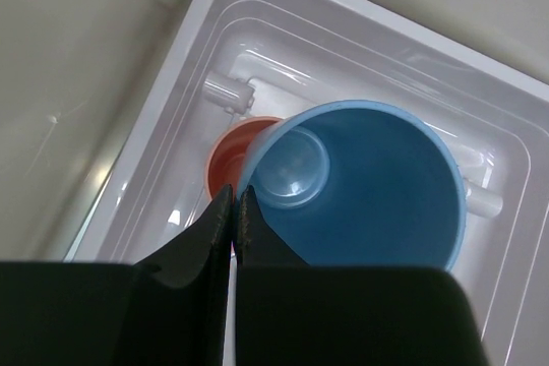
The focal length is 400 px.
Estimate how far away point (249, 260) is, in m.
0.08
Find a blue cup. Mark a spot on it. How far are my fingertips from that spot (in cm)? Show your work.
Where the fingertips would meet: pixel (236, 190), depth ≈ 14.9 cm
Blue cup: pixel (358, 183), depth ≈ 19.8 cm
Forward = object depth − fingertip depth = 19.8 − 14.9 = 4.9 cm
Right of the fingertips ≈ 5.8 cm
Down from the fingertips ≈ 0.2 cm
Straight-line distance = √(forward² + right² + down²) = √(4.9² + 5.8² + 0.2²) = 7.6 cm
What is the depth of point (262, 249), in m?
0.09
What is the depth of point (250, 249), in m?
0.09
